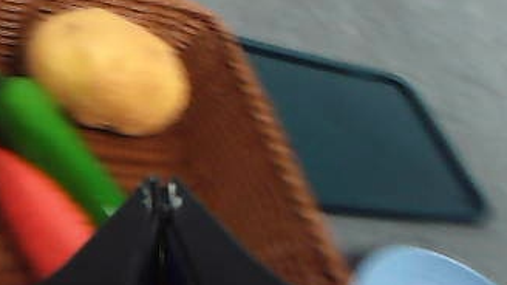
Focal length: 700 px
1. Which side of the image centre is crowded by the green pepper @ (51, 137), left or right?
left
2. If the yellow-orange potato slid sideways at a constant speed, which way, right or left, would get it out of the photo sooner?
left
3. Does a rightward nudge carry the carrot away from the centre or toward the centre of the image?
toward the centre
